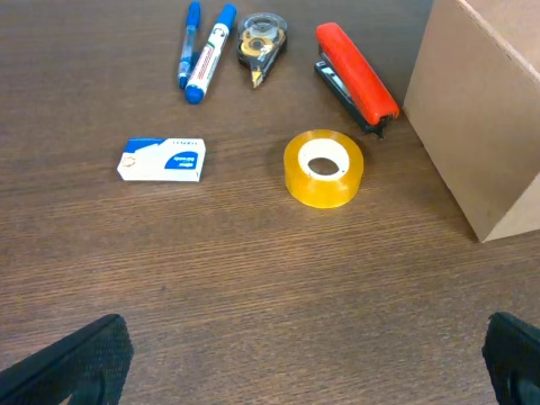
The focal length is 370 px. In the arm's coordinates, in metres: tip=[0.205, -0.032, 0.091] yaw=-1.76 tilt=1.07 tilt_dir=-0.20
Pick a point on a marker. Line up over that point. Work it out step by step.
Marker: at (200, 79)
Going straight down, the gripper lands at: (303, 392)
Gap right in the picture ≈ -0.087 m
Gap up in the picture ≈ 0.223 m
Picture right, in the arm's axes = (cos(yaw), sin(yaw)) = (cos(-1.76), sin(-1.76)) = (-0.188, -0.982)
Picture up, in the arm's axes = (-sin(yaw), cos(yaw)) = (0.982, -0.188)
Move = gap right × picture right + gap up × picture up = -0.087 × (-0.188, -0.982) + 0.223 × (0.982, -0.188) = (0.235, 0.044) m
Target = tip + move = (0.205, -0.032) + (0.235, 0.044) = (0.440, 0.012) m
Distance to move = √(0.235² + 0.044²) = 0.239 m
Already lined up (within 0.02 m)? 0.239 ≥ 0.02, so no
